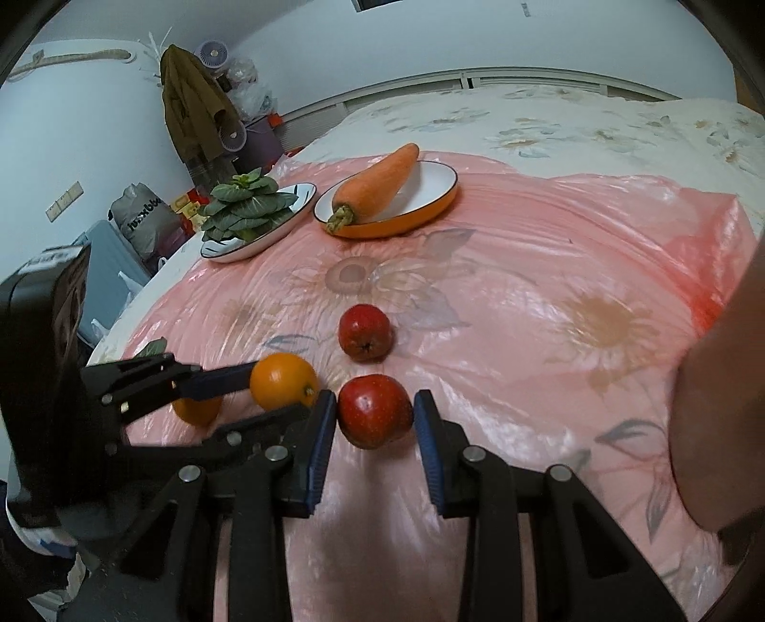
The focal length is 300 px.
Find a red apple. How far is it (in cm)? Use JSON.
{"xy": [376, 413], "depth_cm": 11.2}
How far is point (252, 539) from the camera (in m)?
0.046
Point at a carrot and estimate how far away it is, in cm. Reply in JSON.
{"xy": [370, 191], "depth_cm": 27.4}
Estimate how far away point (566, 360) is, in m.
0.142
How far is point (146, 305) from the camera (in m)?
0.387
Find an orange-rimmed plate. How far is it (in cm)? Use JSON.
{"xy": [429, 191], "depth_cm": 30.1}
